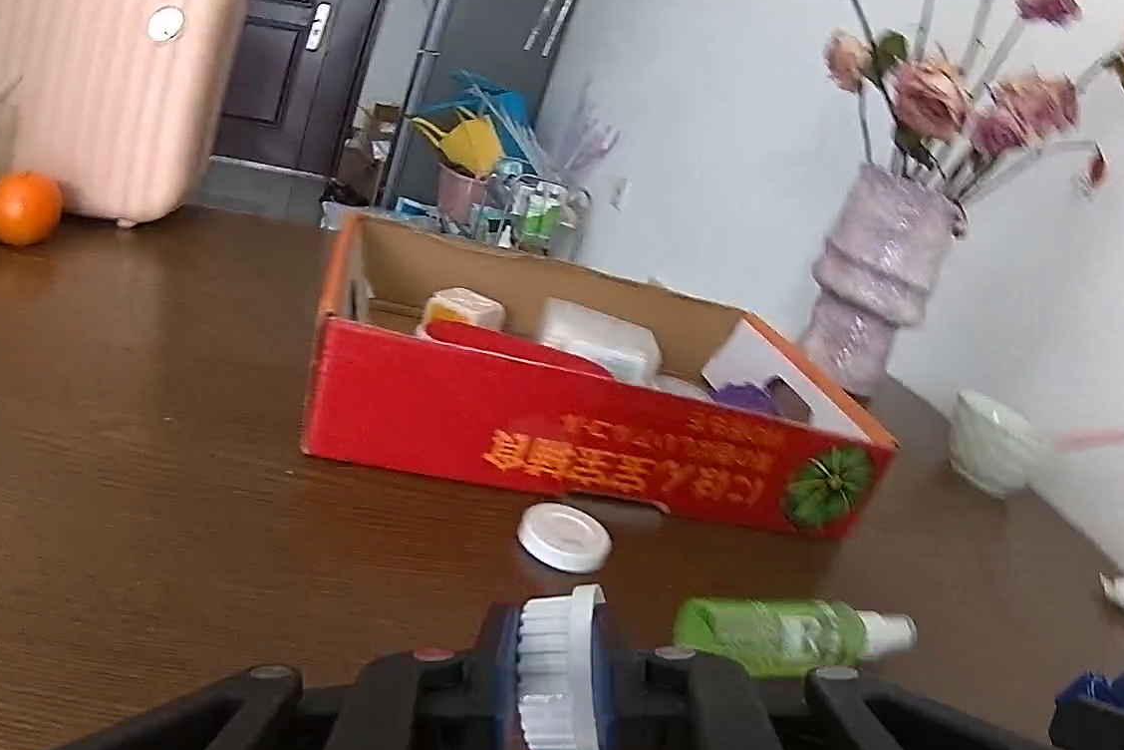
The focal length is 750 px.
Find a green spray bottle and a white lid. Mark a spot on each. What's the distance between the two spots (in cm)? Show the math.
Green spray bottle: at (780, 632), depth ≈ 28.8 cm
White lid: at (563, 538), depth ≈ 33.7 cm
Gap across the image ≈ 9.4 cm
Depth gap = 33.7 − 28.8 = 4.9 cm
Total distance = √(gap across the image² + depth gap²) = √(9.4² + 4.9²) = 10.6 cm
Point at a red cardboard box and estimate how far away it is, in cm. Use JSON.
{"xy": [591, 441], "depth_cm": 36.8}
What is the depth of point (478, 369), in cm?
33.5
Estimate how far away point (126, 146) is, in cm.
50.0
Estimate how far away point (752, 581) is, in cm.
37.3
